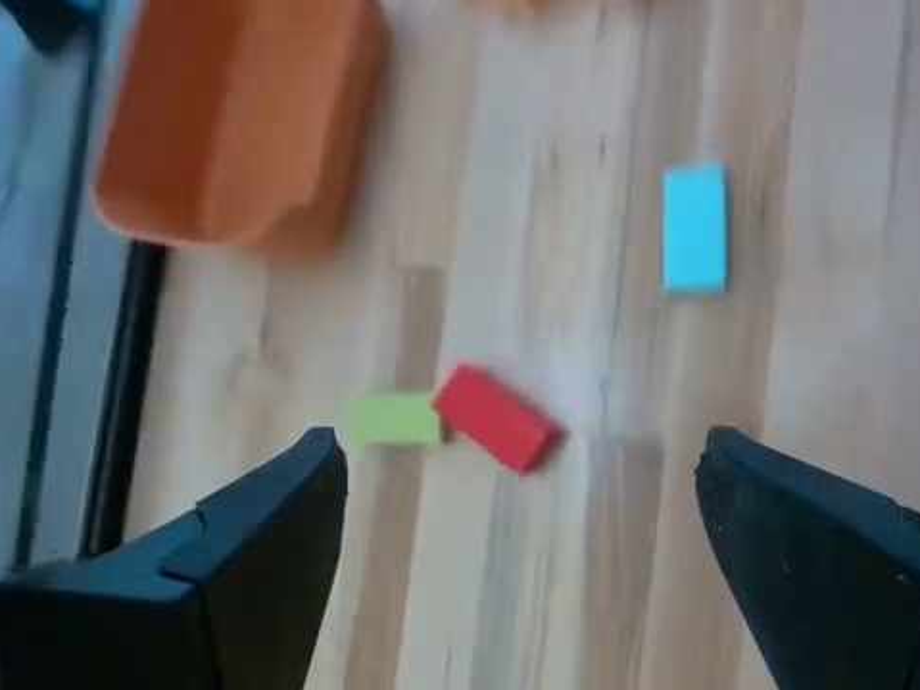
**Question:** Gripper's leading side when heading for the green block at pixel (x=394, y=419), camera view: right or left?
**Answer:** left

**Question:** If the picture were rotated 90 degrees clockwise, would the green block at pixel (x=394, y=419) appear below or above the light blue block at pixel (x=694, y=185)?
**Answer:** above

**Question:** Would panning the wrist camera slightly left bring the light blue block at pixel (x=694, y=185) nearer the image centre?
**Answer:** no

